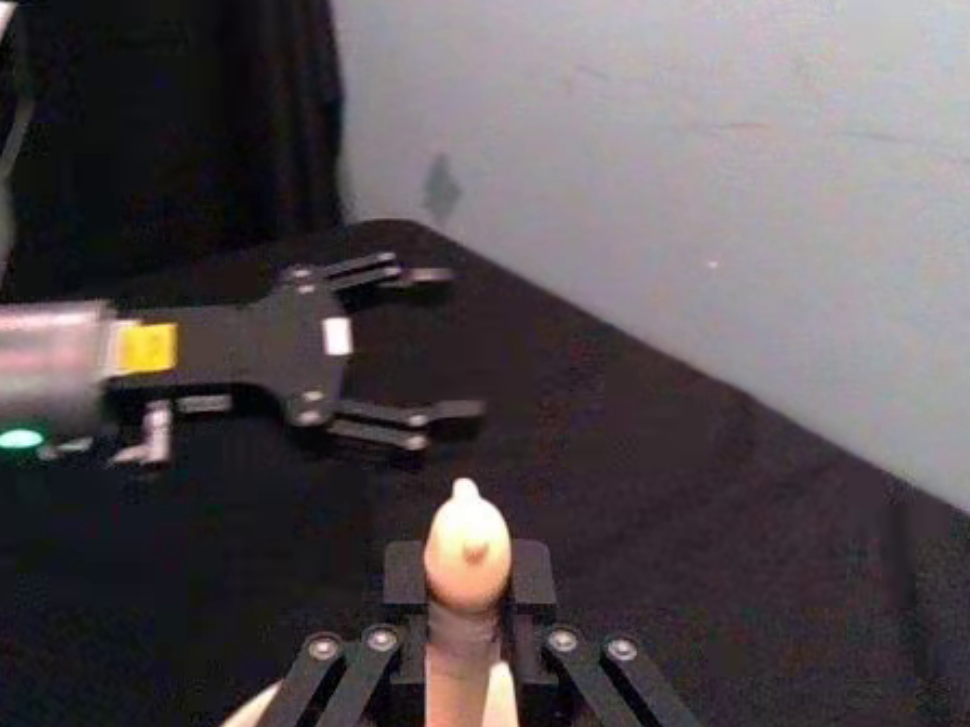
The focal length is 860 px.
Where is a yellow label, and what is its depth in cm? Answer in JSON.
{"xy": [143, 345], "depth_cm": 34.5}
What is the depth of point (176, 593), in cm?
40.4
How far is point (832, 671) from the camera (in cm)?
34.3
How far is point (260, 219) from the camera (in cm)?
100.8
